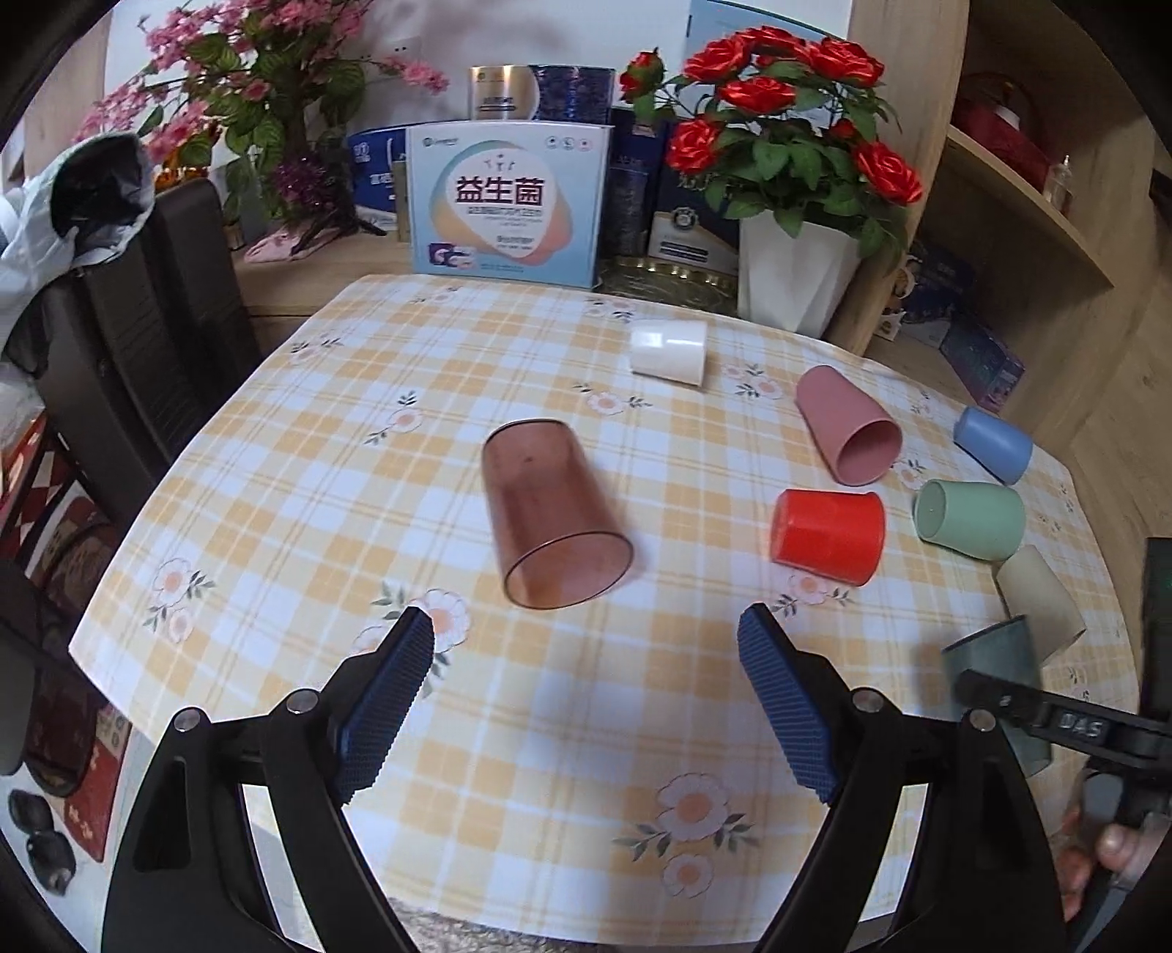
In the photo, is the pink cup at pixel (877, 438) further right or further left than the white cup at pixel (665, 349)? Right.
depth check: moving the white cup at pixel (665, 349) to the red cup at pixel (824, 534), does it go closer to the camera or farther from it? Closer.
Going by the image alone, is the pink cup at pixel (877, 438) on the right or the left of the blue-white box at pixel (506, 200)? Right.
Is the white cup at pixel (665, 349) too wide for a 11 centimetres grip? Nope.
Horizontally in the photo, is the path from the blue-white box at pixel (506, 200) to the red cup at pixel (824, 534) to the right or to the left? Right.
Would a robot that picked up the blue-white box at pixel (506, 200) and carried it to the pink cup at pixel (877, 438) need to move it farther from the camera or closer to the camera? Closer.
